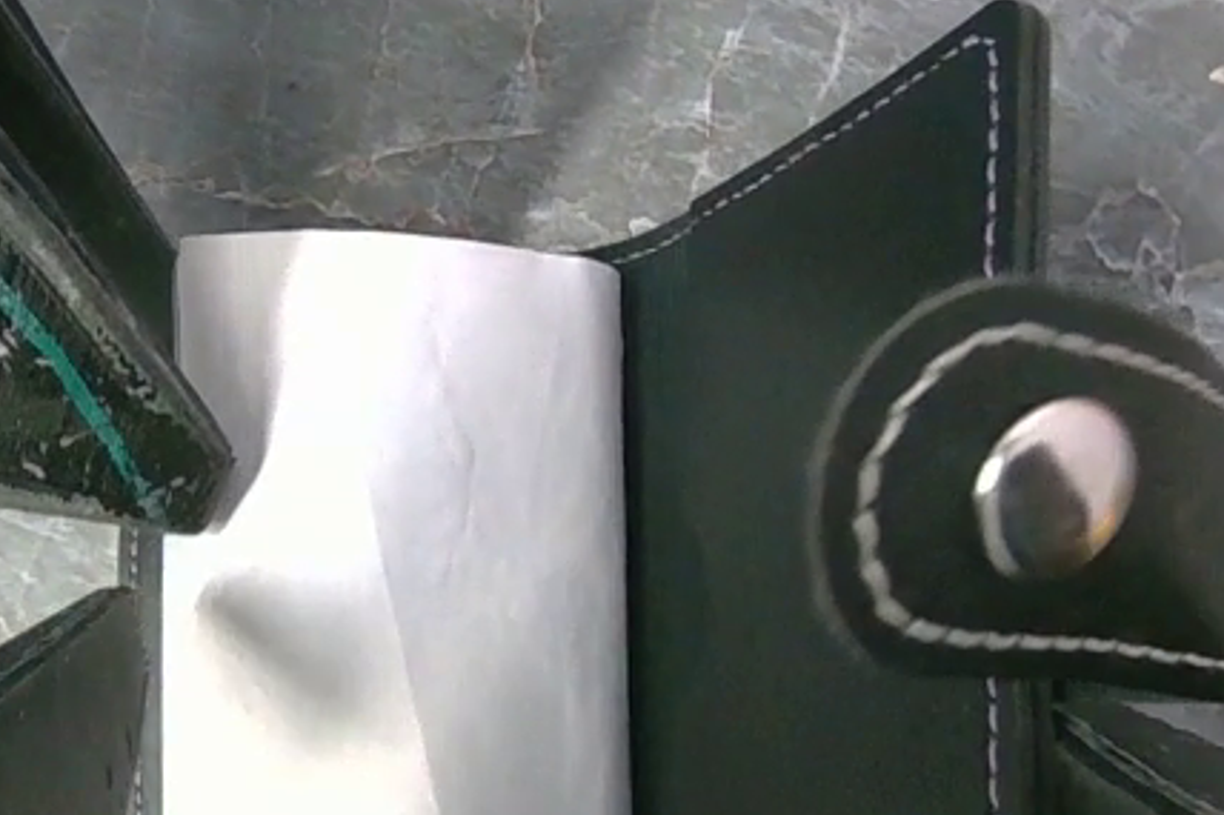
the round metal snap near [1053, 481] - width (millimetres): 12
